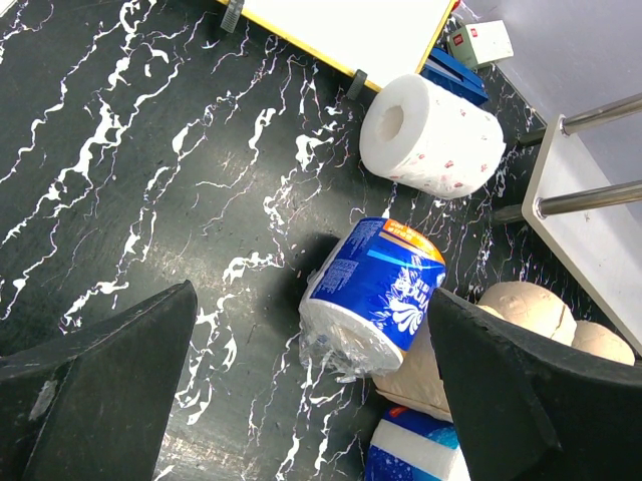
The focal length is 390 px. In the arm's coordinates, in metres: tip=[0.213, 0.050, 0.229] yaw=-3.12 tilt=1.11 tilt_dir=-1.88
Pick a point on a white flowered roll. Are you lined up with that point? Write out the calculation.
White flowered roll: at (431, 134)
Going straight down, the gripper lands at: (169, 294)
Error right in the picture ≈ 0.207 m
Error up in the picture ≈ 0.154 m
Picture right, in the arm's axes = (cos(yaw), sin(yaw)) = (cos(-3.12), sin(-3.12)) = (-1.000, -0.022)
Picture up, in the arm's axes = (-sin(yaw), cos(yaw)) = (0.022, -1.000)
Move = error right × picture right + error up × picture up = 0.207 × (-1.000, -0.022) + 0.154 × (0.022, -1.000) = (-0.204, -0.159) m
New position = tip + move = (0.213, 0.050) + (-0.204, -0.159) = (0.009, -0.109) m
Distance to move = √((-0.204)² + (-0.159)²) = 0.259 m
Lined up (within 0.02 m)? 0.259 ≥ 0.02, so no
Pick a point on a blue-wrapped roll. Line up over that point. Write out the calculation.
Blue-wrapped roll: at (376, 290)
Going straight down, the gripper lands at: (169, 294)
Error right in the picture ≈ 0.141 m
Error up in the picture ≈ 0.005 m
Picture right, in the arm's axes = (cos(yaw), sin(yaw)) = (cos(-3.12), sin(-3.12)) = (-1.000, -0.022)
Picture up, in the arm's axes = (-sin(yaw), cos(yaw)) = (0.022, -1.000)
Move = error right × picture right + error up × picture up = 0.141 × (-1.000, -0.022) + 0.005 × (0.022, -1.000) = (-0.141, -0.008) m
New position = tip + move = (0.213, 0.050) + (-0.141, -0.008) = (0.072, 0.042) m
Distance to move = √((-0.141)² + (-0.008)²) = 0.141 m
Lined up before moving (within 0.02 m)? 0.141 ≥ 0.02, so no
